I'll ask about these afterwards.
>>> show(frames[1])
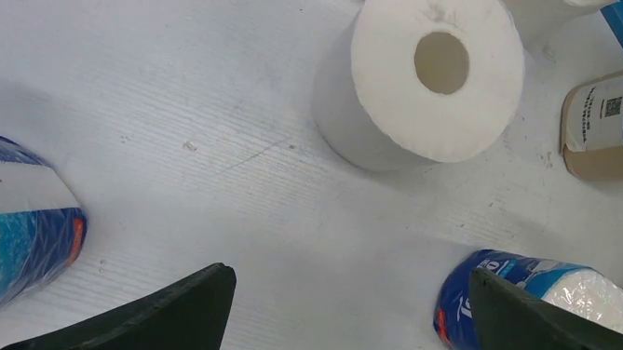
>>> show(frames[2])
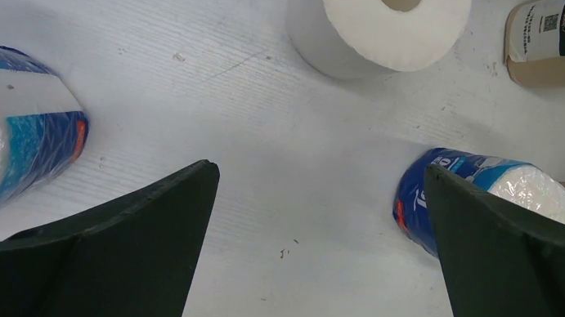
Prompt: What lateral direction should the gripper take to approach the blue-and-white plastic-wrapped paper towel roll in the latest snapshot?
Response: Left.

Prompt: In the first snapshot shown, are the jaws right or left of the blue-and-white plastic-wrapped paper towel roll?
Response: Right.

